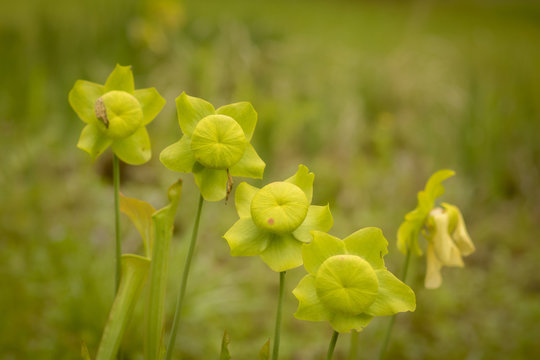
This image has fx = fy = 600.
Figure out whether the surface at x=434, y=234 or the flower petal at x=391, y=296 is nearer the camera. flower petal at x=391, y=296
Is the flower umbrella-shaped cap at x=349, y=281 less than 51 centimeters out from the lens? yes
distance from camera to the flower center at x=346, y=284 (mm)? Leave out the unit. 331
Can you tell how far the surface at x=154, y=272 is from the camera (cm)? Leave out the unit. 38.1
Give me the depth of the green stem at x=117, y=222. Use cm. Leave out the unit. 39.3
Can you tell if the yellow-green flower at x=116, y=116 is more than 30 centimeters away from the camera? yes
